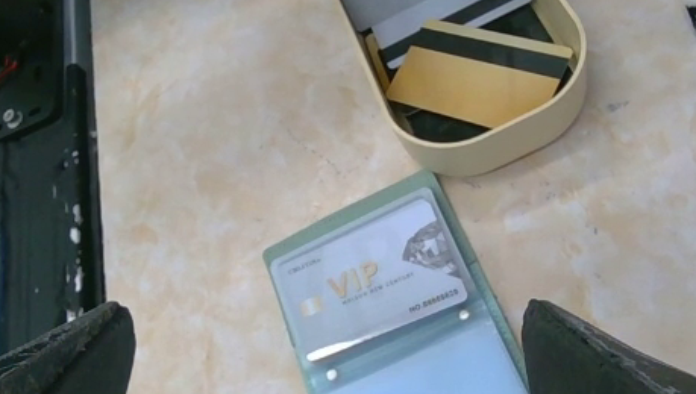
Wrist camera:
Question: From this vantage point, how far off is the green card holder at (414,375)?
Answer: 30.4cm

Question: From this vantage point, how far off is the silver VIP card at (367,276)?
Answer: 32.6cm

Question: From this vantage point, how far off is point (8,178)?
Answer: 46.5cm

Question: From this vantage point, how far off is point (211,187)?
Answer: 40.4cm

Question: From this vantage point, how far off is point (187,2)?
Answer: 48.2cm

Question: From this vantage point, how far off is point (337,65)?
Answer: 40.7cm

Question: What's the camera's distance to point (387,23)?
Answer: 39.1cm

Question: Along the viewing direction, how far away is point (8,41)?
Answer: 49.4cm

